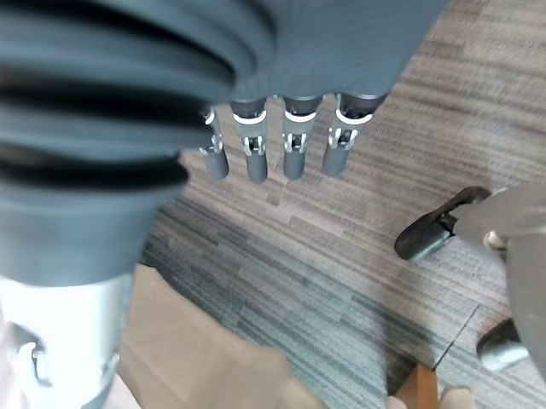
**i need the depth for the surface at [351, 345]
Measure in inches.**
25.5

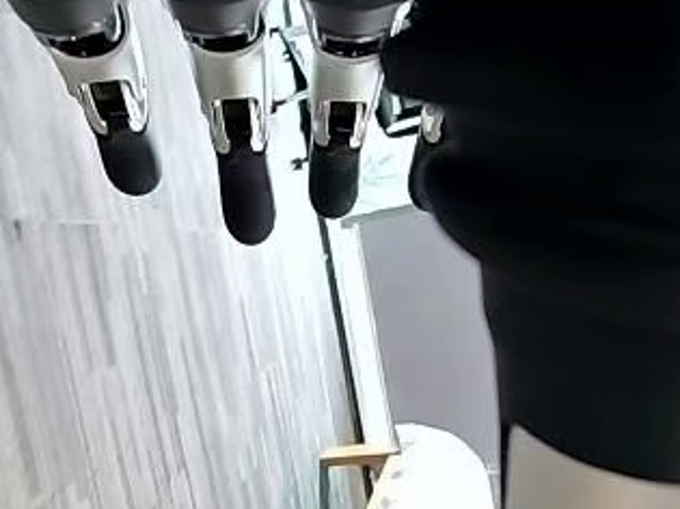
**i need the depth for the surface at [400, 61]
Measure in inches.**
3.0

